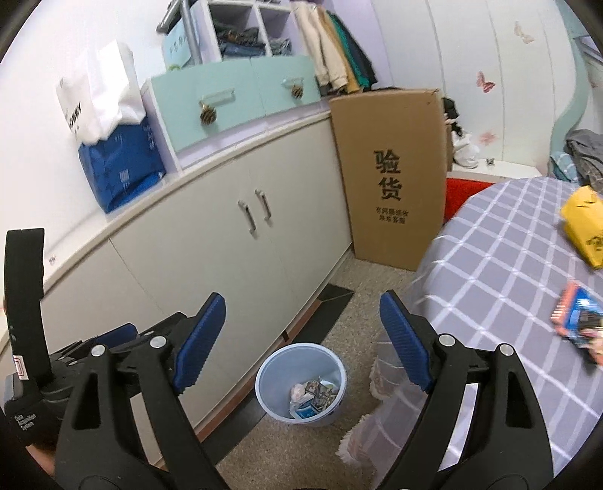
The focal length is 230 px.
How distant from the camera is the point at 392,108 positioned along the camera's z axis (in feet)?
2.33

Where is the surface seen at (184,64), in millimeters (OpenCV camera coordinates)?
(-445, -631, 617)

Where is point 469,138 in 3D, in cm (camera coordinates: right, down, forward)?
(93.5, -53.0, 98.2)

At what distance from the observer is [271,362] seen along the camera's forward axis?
60.5 cm

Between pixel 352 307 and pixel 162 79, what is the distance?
1.12m

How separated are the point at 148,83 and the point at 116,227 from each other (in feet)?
1.32

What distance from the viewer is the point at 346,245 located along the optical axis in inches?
47.96

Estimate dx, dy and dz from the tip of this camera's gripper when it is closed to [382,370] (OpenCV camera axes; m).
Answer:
(0.158, 0.239, 0.258)

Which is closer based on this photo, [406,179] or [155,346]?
[155,346]

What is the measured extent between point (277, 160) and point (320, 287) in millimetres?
656

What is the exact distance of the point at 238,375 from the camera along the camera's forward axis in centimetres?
71.4

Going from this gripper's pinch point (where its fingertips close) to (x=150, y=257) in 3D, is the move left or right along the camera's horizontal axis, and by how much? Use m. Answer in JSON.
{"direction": "left", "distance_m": 0.346}

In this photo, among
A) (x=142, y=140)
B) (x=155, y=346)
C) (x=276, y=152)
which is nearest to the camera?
(x=155, y=346)

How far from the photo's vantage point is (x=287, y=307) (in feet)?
2.94

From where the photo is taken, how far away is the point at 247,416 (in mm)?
659

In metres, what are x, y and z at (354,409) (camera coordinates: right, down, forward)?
(0.178, 0.611, 0.616)

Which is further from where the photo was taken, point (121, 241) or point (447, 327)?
point (121, 241)

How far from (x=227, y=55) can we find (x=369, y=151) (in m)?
0.66

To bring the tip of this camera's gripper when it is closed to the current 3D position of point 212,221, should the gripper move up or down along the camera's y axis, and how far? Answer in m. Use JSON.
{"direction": "up", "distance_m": 0.066}

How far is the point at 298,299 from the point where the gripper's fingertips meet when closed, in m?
0.85

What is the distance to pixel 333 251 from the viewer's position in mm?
1109

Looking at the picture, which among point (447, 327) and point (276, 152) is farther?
point (276, 152)

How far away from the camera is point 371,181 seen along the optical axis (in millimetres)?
952

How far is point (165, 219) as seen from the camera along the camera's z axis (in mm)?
464

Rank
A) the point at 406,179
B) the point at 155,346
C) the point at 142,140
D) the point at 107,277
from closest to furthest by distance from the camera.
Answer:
the point at 155,346 < the point at 107,277 < the point at 142,140 < the point at 406,179

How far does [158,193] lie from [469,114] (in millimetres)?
1596

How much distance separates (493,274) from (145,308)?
0.63m
